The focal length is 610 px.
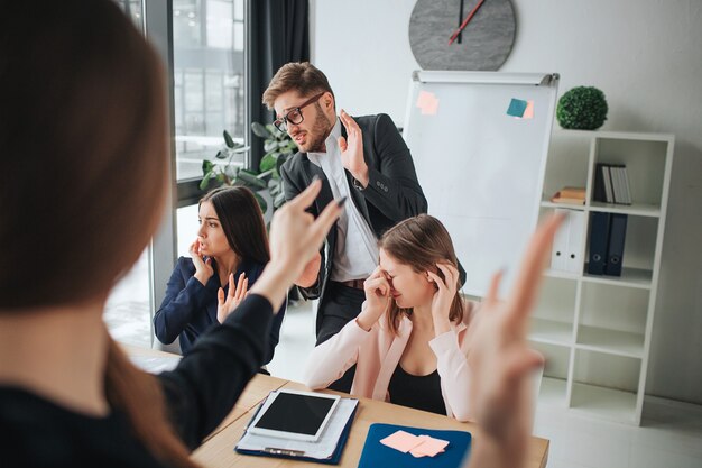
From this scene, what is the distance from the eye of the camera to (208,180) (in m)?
3.47

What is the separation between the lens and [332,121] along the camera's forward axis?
7.83 ft

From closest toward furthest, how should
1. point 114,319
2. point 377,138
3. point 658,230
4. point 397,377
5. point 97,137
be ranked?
point 97,137, point 397,377, point 377,138, point 658,230, point 114,319

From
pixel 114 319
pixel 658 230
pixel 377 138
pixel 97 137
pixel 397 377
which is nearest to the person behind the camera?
pixel 97 137

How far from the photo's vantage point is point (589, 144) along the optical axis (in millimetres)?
3254

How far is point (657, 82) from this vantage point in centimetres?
309

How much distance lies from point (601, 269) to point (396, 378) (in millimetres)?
1694

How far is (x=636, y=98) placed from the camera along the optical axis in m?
3.14

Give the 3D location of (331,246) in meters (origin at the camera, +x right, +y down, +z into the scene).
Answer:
(-0.08, 0.05, 2.35)

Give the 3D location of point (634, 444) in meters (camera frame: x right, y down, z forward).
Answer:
(1.32, 0.98, 2.83)

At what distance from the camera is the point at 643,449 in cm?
279

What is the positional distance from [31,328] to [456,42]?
11.1ft

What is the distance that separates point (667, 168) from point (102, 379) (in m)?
2.95

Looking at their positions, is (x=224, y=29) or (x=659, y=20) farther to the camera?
(x=224, y=29)

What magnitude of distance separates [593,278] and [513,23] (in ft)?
4.75

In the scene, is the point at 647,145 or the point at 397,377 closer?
the point at 397,377

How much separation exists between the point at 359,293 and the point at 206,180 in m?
1.47

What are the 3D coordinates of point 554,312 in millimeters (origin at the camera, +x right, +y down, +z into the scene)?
(1153, 444, 3441)

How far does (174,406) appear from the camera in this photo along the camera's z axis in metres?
0.66

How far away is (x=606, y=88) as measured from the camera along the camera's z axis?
3191 millimetres

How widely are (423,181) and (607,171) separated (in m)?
0.94

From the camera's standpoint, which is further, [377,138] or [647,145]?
[647,145]

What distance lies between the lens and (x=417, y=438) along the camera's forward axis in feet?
4.83
